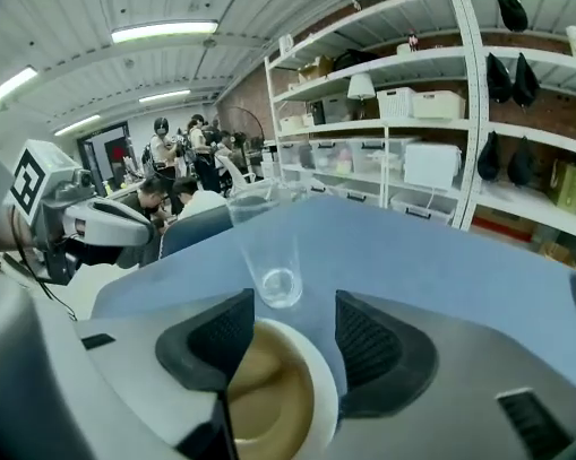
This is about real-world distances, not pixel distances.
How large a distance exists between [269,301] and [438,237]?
0.957 ft

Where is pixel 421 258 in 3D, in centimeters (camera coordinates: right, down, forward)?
(19.6, 4.7, 21.4)

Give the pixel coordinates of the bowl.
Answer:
(263, 404)

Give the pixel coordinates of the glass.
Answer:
(269, 245)

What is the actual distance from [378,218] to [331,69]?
1.67 metres

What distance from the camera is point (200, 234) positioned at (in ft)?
1.36

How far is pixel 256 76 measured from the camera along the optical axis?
106.38 inches

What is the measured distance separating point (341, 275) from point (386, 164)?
0.96 meters

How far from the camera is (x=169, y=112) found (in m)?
4.14

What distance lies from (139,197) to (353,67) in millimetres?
2006

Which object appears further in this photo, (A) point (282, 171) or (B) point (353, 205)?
(A) point (282, 171)

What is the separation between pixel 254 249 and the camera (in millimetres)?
152

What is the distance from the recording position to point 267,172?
2.70 m

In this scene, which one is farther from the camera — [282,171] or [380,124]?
[282,171]

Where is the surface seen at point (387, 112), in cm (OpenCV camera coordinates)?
(72.2, -83.3, 94.6)

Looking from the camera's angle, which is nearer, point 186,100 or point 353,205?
point 353,205

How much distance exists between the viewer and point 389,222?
1.019 ft

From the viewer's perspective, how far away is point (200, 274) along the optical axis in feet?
0.86

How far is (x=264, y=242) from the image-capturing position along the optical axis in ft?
0.48
